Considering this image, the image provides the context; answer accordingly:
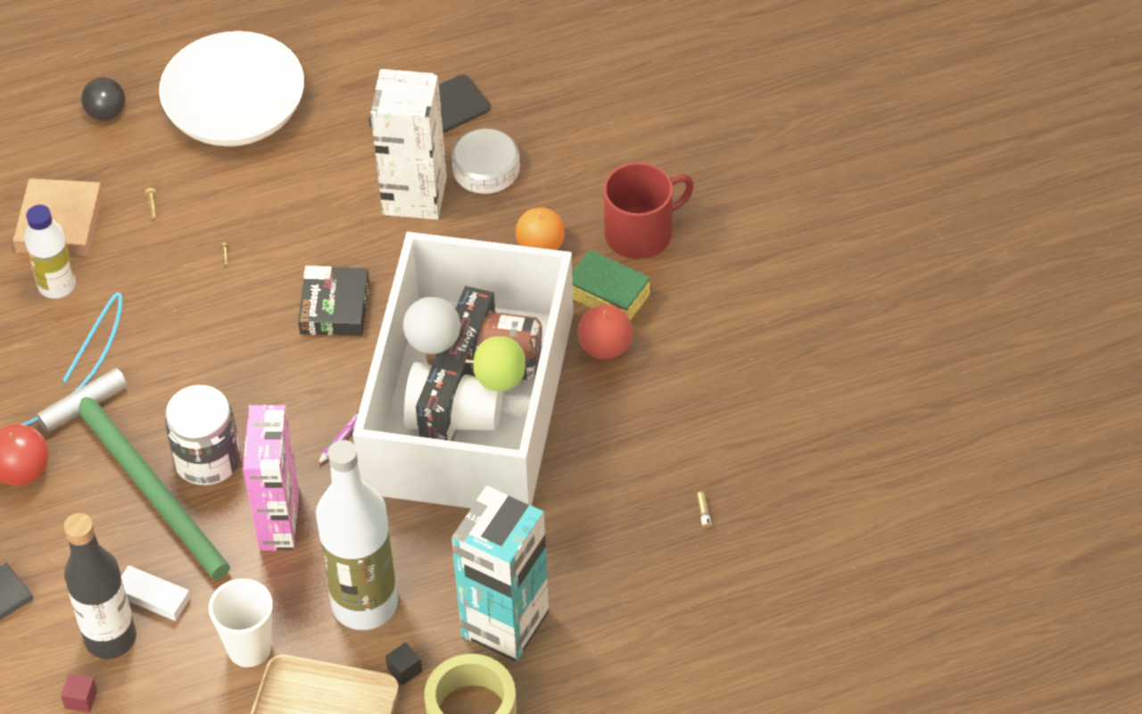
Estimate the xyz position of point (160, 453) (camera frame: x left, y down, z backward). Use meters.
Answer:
(0.488, 0.115, -3.452)

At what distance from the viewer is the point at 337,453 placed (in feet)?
10.108

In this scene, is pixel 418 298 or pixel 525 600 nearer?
pixel 525 600

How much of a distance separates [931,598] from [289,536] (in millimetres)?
738

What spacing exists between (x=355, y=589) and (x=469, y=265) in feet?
1.557

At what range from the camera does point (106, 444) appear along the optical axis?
3441 mm

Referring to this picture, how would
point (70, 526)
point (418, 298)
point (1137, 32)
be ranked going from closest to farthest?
1. point (70, 526)
2. point (418, 298)
3. point (1137, 32)

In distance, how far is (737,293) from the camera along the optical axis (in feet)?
11.734

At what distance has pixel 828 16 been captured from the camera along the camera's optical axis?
12.622ft

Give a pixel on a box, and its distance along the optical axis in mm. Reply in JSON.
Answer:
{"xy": [65, 211], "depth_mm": 3645}

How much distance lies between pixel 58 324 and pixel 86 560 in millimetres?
507

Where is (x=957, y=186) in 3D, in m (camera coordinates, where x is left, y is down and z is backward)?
(-0.488, -0.214, -3.669)

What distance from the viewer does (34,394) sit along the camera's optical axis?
3507mm

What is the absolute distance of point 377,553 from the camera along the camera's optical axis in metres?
3.194

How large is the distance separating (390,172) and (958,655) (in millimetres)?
925

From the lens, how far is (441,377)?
3404 millimetres

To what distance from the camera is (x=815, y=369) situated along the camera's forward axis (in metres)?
3.505

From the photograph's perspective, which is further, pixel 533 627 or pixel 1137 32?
pixel 1137 32
